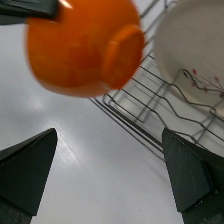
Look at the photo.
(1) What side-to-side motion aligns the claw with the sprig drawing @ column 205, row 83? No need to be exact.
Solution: 151 mm right
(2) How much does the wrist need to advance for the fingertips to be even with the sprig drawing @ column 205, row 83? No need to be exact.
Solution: 142 mm
